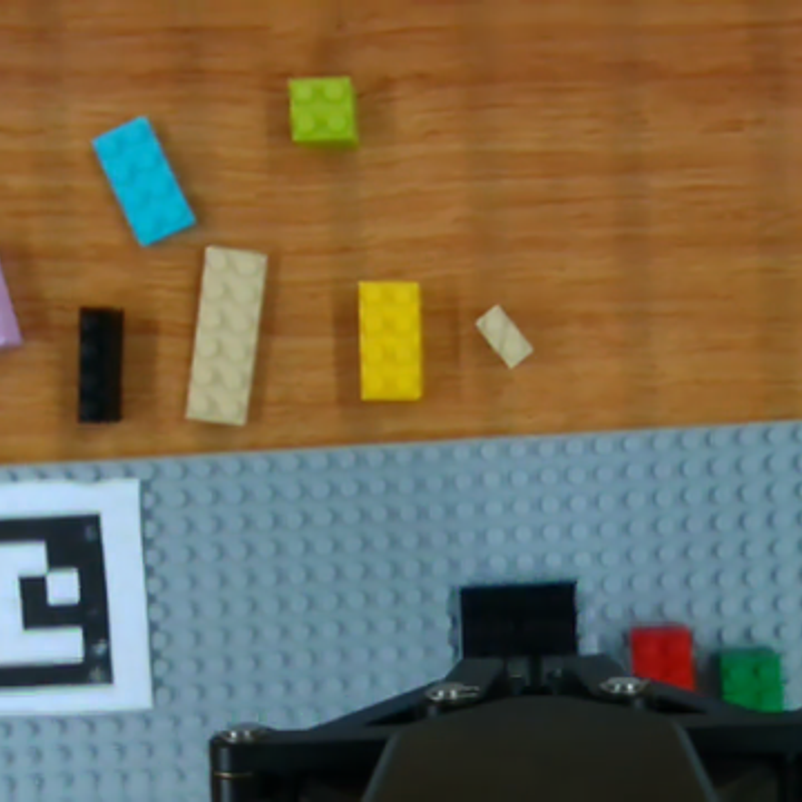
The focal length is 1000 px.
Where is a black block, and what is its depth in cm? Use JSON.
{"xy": [101, 321], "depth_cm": 27.1}
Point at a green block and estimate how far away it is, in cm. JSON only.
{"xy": [319, 96], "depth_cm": 26.7}
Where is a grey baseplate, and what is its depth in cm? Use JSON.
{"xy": [794, 535], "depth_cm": 28.3}
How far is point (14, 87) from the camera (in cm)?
27.9
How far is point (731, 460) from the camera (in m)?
0.281
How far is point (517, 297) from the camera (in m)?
0.281
